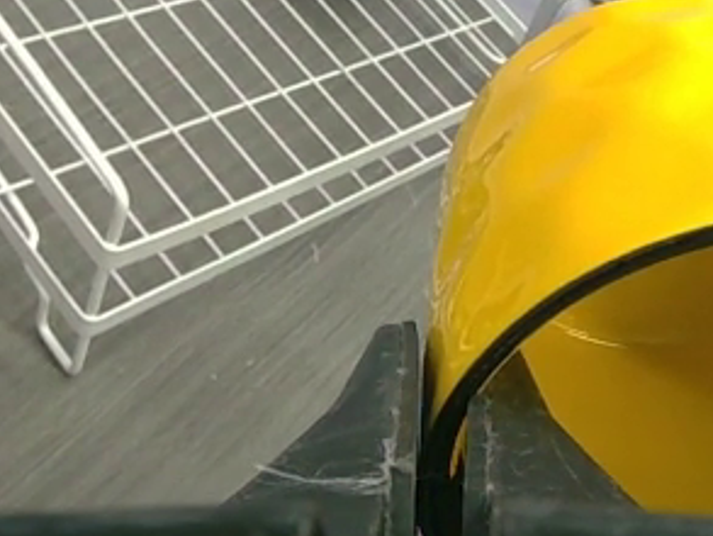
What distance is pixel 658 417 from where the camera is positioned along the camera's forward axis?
0.165 metres

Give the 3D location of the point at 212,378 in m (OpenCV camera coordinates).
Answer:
(-0.072, 0.056, 0.497)

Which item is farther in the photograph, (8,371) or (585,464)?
(8,371)

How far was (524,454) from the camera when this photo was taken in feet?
0.309

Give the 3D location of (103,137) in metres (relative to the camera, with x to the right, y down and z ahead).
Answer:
(-0.144, -0.075, 0.562)

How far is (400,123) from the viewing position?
661mm

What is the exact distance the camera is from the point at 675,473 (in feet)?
0.526

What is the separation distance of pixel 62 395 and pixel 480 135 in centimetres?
36.2

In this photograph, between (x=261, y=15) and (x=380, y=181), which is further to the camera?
(x=261, y=15)

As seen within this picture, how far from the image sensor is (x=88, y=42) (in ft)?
1.966

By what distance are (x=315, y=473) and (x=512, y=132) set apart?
66 millimetres

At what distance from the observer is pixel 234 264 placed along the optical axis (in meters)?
0.540

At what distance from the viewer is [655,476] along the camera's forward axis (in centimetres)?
16.1

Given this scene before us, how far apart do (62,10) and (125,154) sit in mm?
116

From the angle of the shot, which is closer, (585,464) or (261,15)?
(585,464)

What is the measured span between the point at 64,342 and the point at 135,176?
0.115m

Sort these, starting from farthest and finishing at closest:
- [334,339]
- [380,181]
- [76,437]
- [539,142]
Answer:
[380,181], [334,339], [76,437], [539,142]

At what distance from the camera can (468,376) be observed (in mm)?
112

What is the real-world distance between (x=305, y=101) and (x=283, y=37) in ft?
0.192

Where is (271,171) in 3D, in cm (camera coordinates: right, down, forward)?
(-5.1, -5.9, 59.4)

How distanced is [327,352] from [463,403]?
42.1cm

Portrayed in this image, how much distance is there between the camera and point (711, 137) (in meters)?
0.113

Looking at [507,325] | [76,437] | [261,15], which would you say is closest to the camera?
[507,325]
